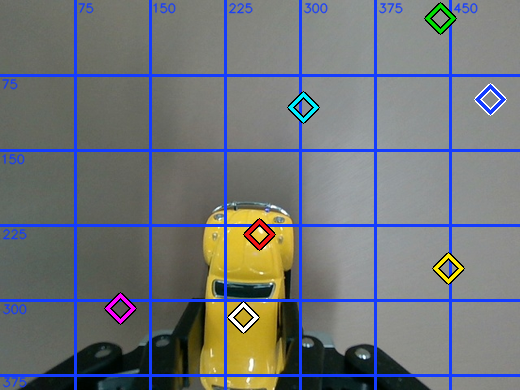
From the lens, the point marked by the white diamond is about 14 cm away.
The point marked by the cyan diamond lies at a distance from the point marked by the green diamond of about 9 cm.
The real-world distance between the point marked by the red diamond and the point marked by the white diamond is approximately 4 cm.
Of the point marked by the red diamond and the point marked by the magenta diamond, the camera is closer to the point marked by the red diamond.
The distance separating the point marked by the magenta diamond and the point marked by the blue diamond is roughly 24 cm.
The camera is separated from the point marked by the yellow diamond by 17 cm.
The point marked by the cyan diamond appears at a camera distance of 18 cm.
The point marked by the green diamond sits 17 cm from the camera.
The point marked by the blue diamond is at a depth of 17 cm.
